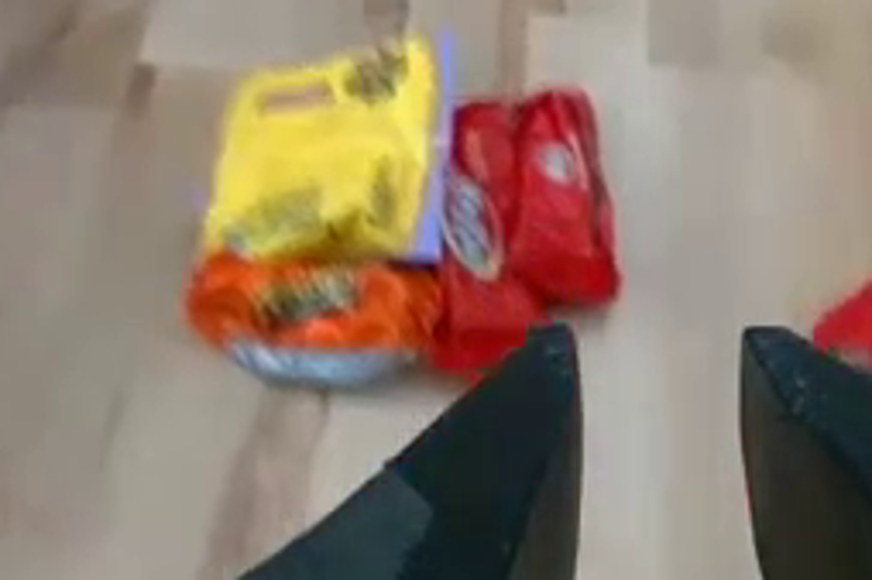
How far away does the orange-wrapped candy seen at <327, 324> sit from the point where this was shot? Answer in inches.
12.0 inches
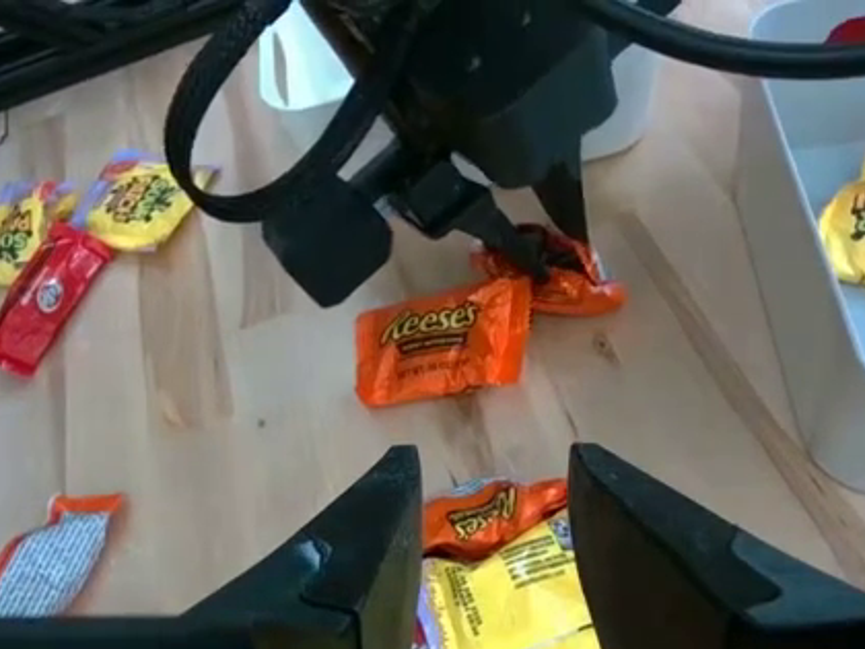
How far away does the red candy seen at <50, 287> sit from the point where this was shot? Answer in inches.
14.2 inches
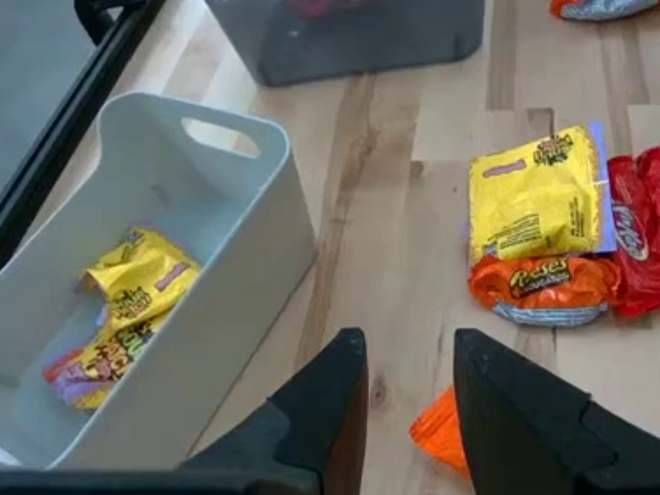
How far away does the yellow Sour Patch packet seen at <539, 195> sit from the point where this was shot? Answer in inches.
11.7 inches
